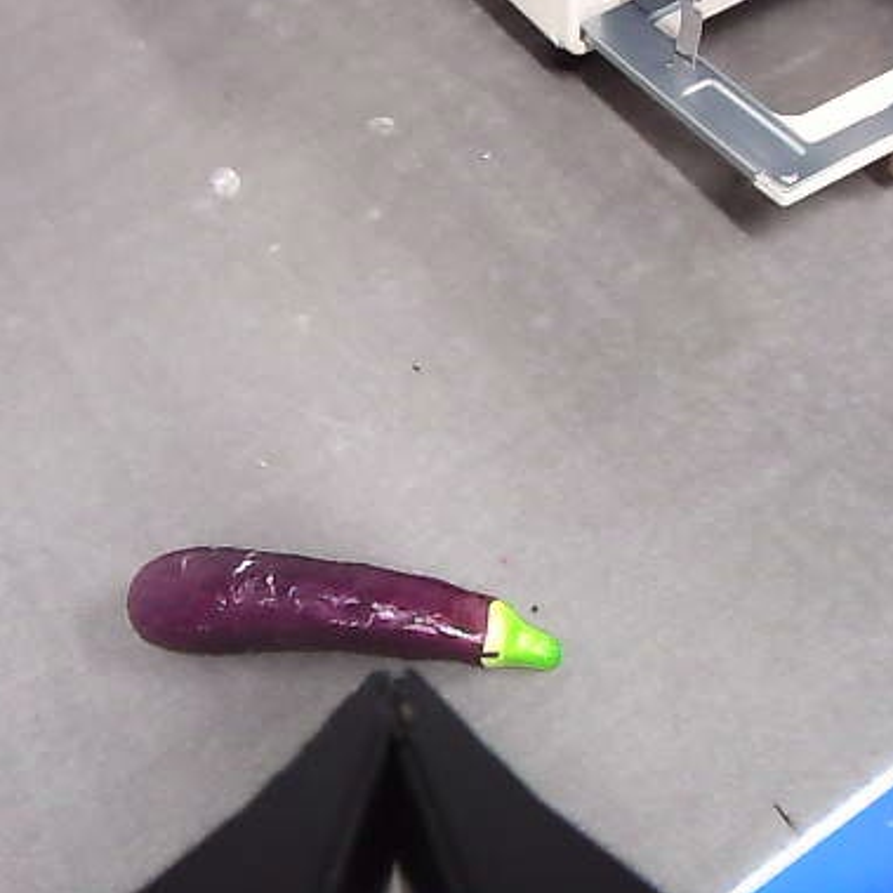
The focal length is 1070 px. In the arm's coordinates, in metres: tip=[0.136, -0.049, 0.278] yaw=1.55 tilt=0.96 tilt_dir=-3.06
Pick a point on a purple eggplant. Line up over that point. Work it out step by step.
Purple eggplant: pixel (328, 604)
Where the gripper would land: below the image
Offset right in the image: about -0.059 m
Offset up in the image: about 0.144 m
Image right, in the arm's axes = (cos(yaw), sin(yaw)) = (cos(1.55), sin(1.55)) = (0.021, 1.000)
Image up, in the arm's axes = (-sin(yaw), cos(yaw)) = (-1.000, 0.021)
Move = offset right * image right + offset up * image up = -0.059 * (0.021, 1.000) + 0.144 * (-1.000, 0.021) = (-0.145, -0.056) m
Goal = tip + move = (0.136, -0.049) + (-0.145, -0.056) = (-0.009, -0.105) m
Distance to move = sqrt((-0.145)^2 + (-0.056)^2) = 0.155 m
Lined up before moving (within 0.02 m)? 0.155 >= 0.02, so no
